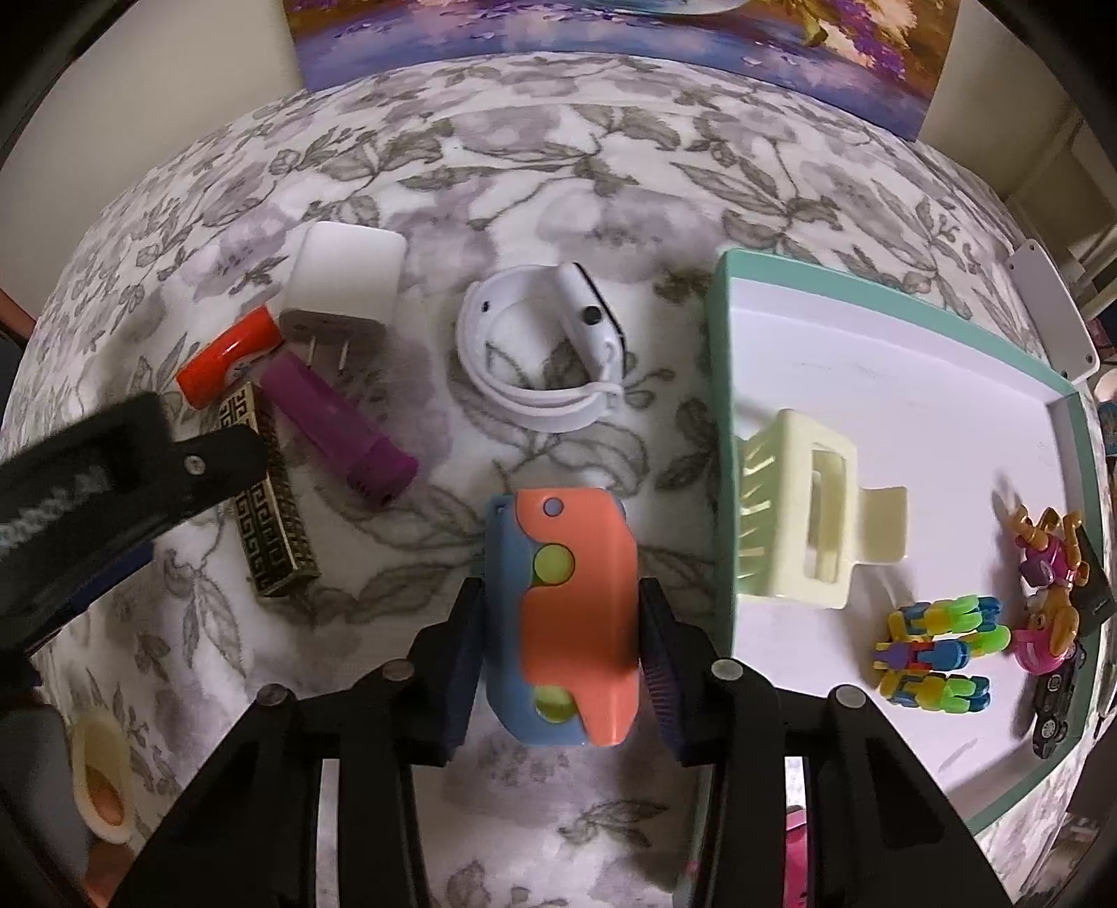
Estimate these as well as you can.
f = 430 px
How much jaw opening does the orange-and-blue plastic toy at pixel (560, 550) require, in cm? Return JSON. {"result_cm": 3.9}
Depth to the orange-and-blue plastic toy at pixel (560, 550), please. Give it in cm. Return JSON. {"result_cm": 10.7}
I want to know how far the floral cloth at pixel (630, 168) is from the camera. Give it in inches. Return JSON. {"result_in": 6.6}
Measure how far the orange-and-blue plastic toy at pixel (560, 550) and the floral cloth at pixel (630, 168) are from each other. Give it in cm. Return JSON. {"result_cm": 18.3}
